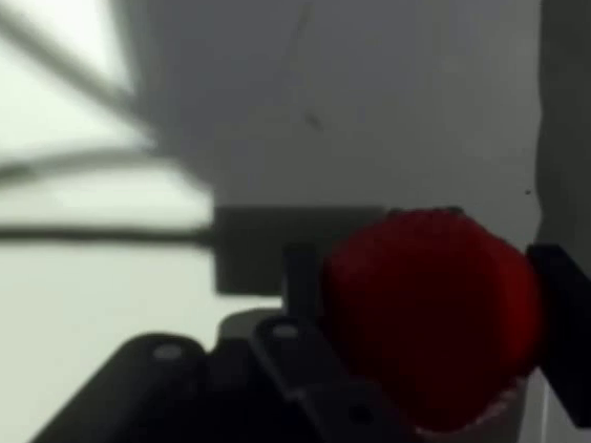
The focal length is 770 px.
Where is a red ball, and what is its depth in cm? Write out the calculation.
Position in the image: (433, 306)
Edge pixels: (363, 229), (504, 390)
Apparent span = √((504 - 363)² + (390 - 229)²) = 214 px
Real span ≈ 3.9 cm
Depth = focal length · real span / apparent span = 770 · 3.9 / 214 = 14.0 cm
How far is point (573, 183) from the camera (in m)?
0.184
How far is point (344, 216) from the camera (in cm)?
18.9
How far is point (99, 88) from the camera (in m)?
0.179
